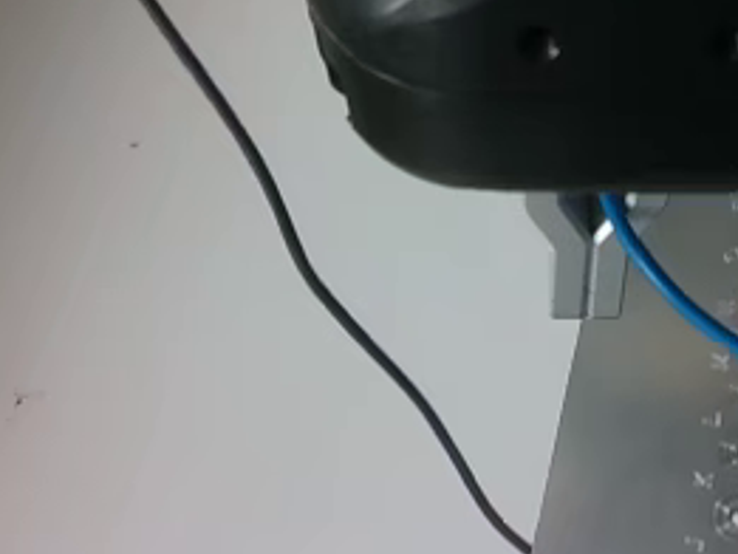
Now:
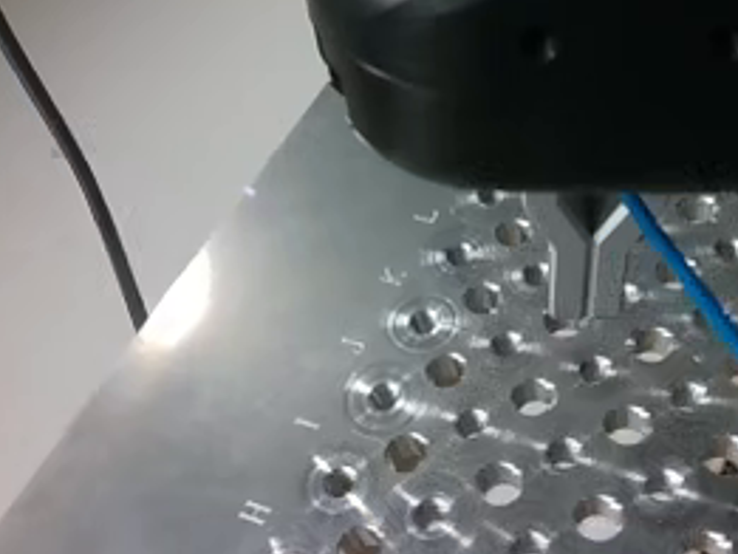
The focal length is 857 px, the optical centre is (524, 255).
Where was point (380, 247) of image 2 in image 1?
[685, 454]
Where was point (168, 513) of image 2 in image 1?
out of view
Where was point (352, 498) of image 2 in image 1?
out of view
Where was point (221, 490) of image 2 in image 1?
out of view
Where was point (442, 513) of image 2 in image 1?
out of view
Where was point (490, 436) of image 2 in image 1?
out of view
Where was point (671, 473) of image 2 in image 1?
out of view
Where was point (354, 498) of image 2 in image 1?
out of view
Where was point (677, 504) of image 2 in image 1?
out of view
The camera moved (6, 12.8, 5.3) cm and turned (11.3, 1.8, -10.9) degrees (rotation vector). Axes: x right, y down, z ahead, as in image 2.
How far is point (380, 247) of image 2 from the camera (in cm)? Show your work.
Same point in image 1: (685, 454)
Lens distortion: small
Corrected for the turn = (685, 454) rotated by (-11.3, -1.8, 10.9) degrees = (608, 668)
Disparity in y = 668 - 247 = 421 px
Pixels from centre = 668 - 255 = 413 px
Depth = (focal length · move down - pixels from centre · move ahead) / disparity = (857 · 12.8 - 413 · 5.3) / 421 = (10969.6 - 2188.9) / 421 = 8780.7 / 421 = 20.9 cm
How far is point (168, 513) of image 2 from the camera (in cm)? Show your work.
Same point in image 1: out of view, so can't triangulate
Depth ≈ 17.1 cm
